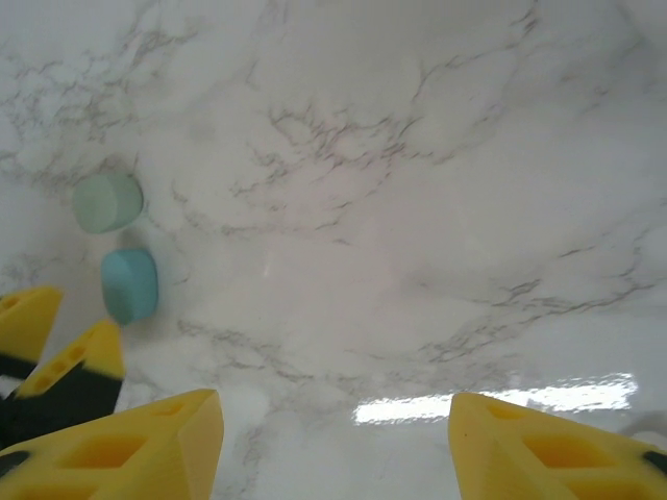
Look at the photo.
the charging case at 130,284 depth from viewpoint: 12.0 inches
depth diff the spot at pixel 69,308 - the spot at pixel 480,472: 12.8 inches
relative depth the spot at pixel 286,82 wrt the spot at pixel 627,306: 2.3 inches
closer to camera (the spot at pixel 261,34 vs the spot at pixel 463,152): the spot at pixel 463,152
depth reading for the spot at pixel 342,432: 10.5 inches
the spot at pixel 286,82 → the charging case at 130,284 length: 7.3 inches
